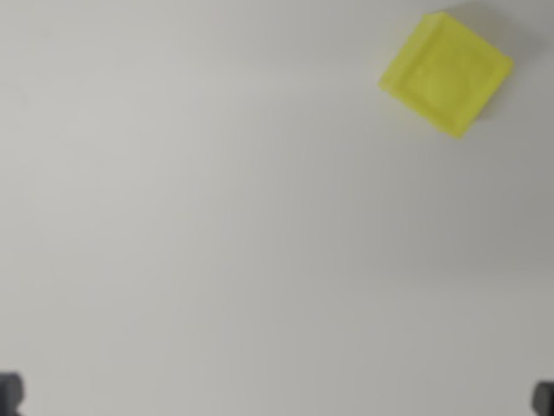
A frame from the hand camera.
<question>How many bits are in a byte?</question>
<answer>Eight</answer>
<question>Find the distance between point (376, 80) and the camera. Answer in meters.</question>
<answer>0.436</answer>
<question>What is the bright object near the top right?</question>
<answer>A yellow cube-like block</answer>
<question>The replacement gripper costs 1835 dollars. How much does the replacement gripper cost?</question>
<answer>1835 dollars</answer>
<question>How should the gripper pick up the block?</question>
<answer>Line the jaws up with two opposite sides and close them gently.</answer>
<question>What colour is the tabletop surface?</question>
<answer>Light grey</answer>
